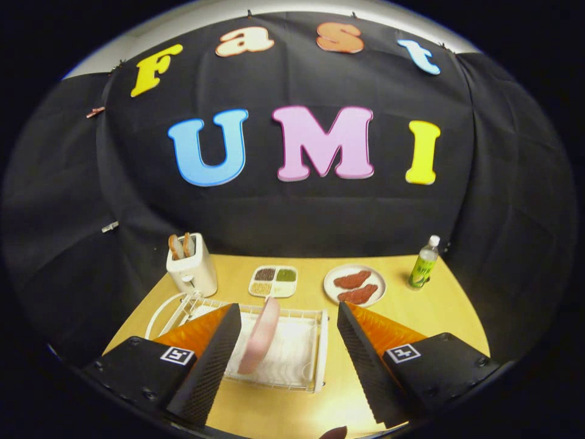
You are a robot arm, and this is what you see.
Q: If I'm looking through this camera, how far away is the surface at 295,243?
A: The camera is 32.8 in from the surface at 295,243.
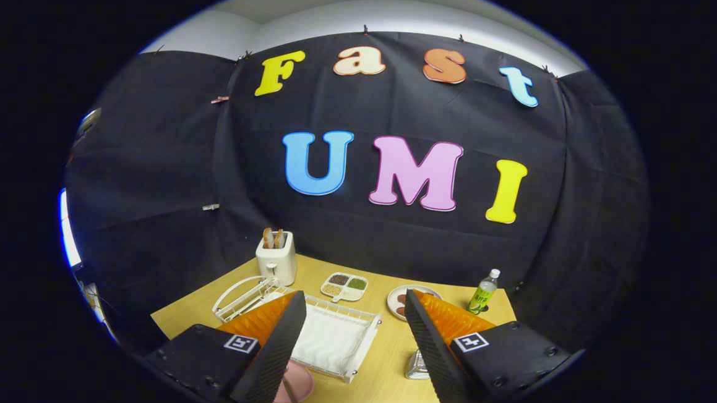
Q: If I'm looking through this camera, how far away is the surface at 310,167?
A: The camera is 34.0 in from the surface at 310,167.
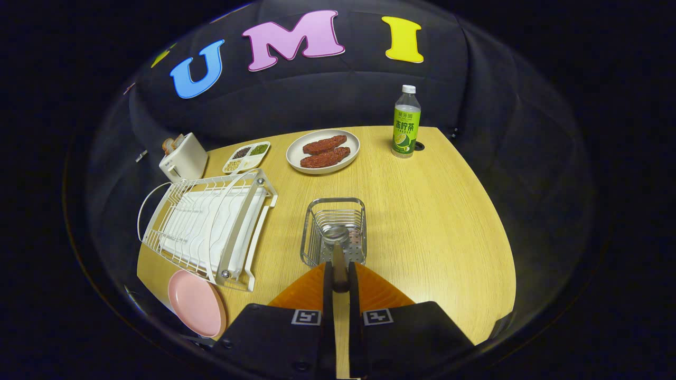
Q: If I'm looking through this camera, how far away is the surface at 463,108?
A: The camera is 23.3 in from the surface at 463,108.
